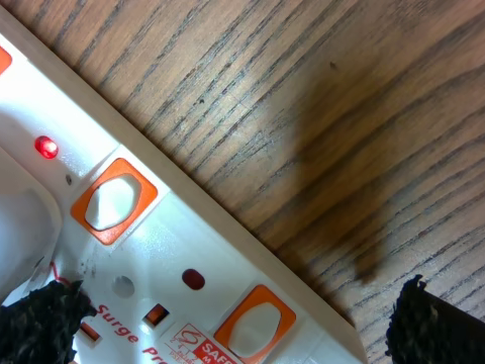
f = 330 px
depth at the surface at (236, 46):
9.8 cm
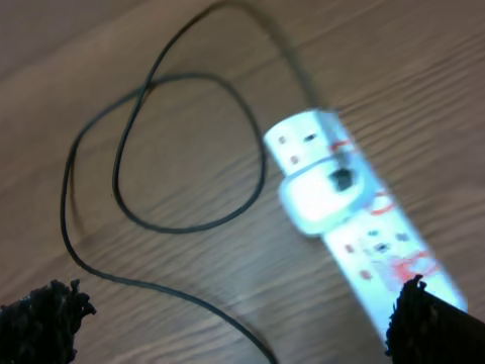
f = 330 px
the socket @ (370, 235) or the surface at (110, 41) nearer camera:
The socket @ (370, 235)
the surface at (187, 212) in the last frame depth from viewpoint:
32.0 cm
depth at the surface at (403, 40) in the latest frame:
33.2 cm
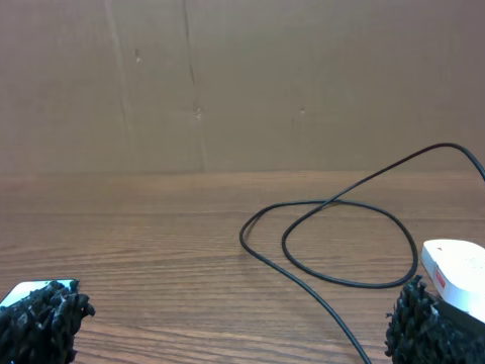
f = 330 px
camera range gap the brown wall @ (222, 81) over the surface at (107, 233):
10.6 cm
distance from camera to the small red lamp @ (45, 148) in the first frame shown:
8.8 cm
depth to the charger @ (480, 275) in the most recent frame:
27.6 cm
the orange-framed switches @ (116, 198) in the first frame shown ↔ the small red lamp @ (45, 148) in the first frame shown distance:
2.3 cm
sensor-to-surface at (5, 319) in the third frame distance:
6.7 cm
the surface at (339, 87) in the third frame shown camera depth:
56.2 cm
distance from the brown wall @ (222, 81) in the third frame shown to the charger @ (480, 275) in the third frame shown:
46.7 cm
